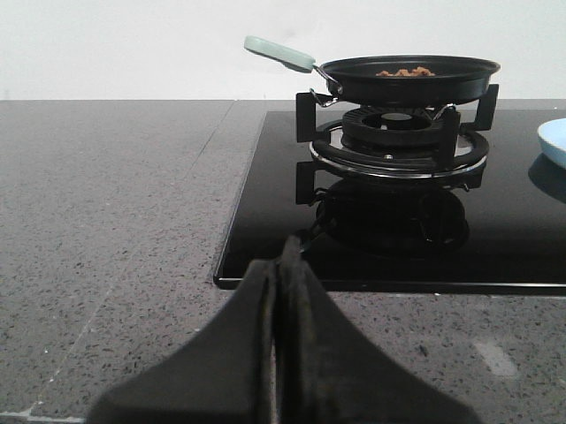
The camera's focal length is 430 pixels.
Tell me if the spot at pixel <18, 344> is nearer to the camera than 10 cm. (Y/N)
N.

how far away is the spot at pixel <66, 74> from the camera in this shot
About 70.7 cm.

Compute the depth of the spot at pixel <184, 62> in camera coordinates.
About 69.4 cm.

